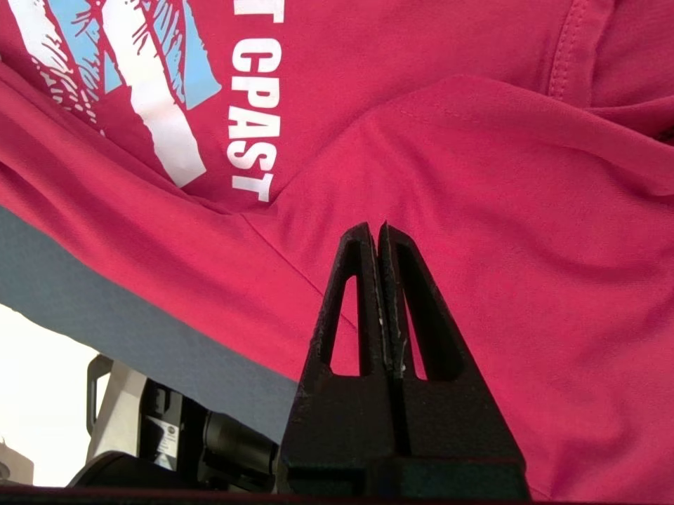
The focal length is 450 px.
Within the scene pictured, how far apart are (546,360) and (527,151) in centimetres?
8.2

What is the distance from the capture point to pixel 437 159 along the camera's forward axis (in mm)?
180

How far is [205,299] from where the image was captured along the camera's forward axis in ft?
0.756

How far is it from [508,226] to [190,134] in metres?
0.157

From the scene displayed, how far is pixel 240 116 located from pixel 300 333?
0.108m

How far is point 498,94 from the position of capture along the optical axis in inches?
6.13

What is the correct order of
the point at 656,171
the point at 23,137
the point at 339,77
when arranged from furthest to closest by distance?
1. the point at 23,137
2. the point at 339,77
3. the point at 656,171

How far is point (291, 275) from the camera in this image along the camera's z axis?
0.702 feet

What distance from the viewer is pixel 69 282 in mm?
295

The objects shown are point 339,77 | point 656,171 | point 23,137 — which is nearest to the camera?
point 656,171

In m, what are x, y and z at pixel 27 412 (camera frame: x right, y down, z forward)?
(-0.820, 0.423, 1.179)

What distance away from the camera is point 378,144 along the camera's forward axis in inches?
7.26

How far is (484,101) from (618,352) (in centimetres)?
10.7

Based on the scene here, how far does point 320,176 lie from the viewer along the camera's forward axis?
7.89 inches

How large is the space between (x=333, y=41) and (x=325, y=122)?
3.4 cm

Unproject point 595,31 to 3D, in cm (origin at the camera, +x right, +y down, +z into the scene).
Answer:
(9.1, -7.8, 15.9)

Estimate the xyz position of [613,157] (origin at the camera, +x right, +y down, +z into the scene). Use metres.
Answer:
(0.094, -0.032, 0.153)

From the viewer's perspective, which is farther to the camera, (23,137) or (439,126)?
(23,137)

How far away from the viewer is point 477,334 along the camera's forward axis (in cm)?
19.0

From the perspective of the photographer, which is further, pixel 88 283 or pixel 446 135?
pixel 88 283

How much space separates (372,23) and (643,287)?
0.147m

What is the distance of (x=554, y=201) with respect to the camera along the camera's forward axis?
0.171m
